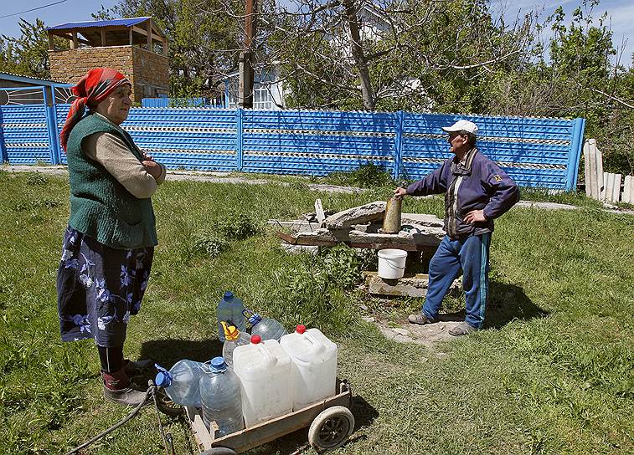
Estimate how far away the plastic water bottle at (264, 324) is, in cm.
347.1
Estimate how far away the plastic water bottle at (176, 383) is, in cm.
284.0
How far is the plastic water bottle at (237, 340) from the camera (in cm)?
307.0
